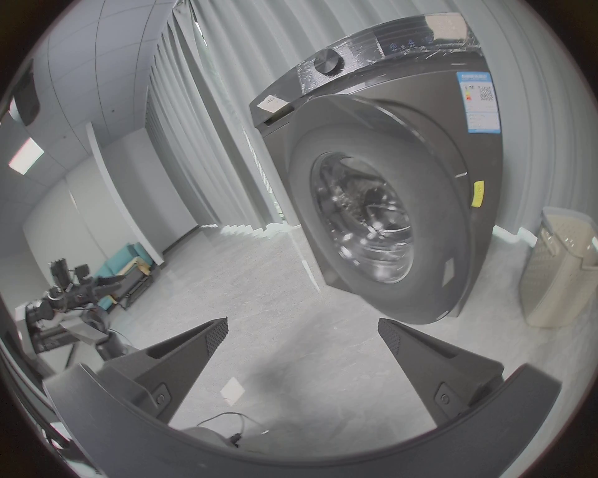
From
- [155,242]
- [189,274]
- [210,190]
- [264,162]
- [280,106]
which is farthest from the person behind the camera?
[155,242]

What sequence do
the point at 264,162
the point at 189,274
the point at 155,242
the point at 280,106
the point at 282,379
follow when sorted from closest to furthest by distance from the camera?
the point at 280,106 < the point at 282,379 < the point at 264,162 < the point at 189,274 < the point at 155,242

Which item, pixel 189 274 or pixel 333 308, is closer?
pixel 333 308

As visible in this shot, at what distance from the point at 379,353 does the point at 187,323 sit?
1.19 m

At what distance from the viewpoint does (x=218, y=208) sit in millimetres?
2000

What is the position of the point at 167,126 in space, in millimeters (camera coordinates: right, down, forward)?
(-1723, -1471, 1456)

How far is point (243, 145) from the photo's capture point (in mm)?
1180

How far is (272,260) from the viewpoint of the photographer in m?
1.24

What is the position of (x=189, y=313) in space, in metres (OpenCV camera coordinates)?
(-0.836, 0.565, 1.012)

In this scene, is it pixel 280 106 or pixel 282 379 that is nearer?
pixel 280 106

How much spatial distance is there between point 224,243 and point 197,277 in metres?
0.62

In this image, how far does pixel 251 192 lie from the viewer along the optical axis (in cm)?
141.8

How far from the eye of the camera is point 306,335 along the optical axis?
0.62 m

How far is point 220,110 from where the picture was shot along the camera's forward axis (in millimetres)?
1027

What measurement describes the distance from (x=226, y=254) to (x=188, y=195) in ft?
5.86

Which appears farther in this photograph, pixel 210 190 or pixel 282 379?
pixel 210 190

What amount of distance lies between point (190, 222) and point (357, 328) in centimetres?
382.1

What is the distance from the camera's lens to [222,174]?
1.43 meters

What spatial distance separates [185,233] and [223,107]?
3.05 metres

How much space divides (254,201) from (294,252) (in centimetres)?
64.4

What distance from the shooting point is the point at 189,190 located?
7.574 feet

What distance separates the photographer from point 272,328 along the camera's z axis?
0.71m

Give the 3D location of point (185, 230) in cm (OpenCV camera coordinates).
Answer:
(-255.0, -19.7, 313.8)
